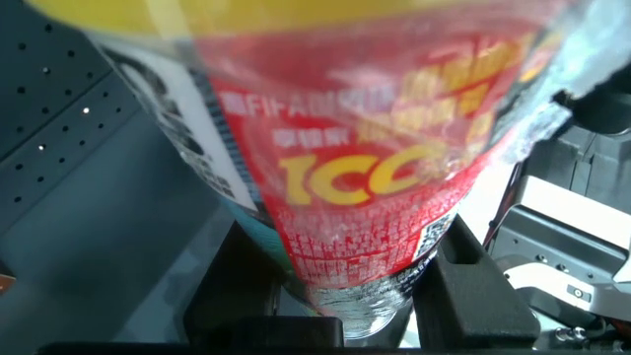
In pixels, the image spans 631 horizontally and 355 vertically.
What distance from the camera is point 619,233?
393 millimetres

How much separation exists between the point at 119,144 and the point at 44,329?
0.180m

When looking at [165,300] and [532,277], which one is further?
[532,277]

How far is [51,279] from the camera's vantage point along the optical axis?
276mm

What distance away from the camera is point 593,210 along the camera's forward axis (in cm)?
40.8

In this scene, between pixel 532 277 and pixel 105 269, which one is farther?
pixel 532 277

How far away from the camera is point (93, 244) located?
0.290 metres

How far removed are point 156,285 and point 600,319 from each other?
18.34 inches

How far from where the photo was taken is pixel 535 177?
1.422 ft

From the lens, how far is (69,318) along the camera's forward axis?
26.3 cm

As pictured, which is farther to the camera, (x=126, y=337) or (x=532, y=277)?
(x=532, y=277)

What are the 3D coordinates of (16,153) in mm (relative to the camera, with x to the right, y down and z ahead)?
(-261, -26, 277)

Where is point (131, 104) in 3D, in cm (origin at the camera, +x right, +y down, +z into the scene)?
(-20.3, -8.8, 35.4)

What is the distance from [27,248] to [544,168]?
605mm

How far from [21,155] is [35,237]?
0.075 m

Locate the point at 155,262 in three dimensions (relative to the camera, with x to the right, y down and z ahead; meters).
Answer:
(-0.140, 0.070, 0.280)

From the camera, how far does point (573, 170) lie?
1.442 feet

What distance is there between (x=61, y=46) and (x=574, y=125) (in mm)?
620

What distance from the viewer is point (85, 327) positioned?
25.8 centimetres

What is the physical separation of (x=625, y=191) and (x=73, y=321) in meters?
0.639

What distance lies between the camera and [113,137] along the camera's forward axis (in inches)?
13.54
